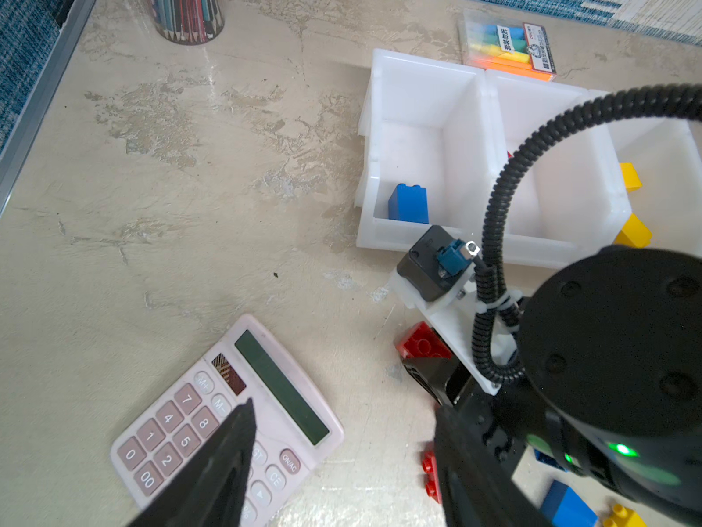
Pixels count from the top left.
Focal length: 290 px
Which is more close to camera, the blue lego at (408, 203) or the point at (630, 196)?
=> the blue lego at (408, 203)
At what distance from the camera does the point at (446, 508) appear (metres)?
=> approx. 0.088 metres
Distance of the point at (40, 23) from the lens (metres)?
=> approx. 0.356 metres
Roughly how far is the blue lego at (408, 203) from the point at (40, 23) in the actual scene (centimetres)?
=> approx. 50.9 centimetres
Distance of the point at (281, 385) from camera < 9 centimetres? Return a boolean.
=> false
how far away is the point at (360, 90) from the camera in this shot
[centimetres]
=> approx. 37.7 centimetres
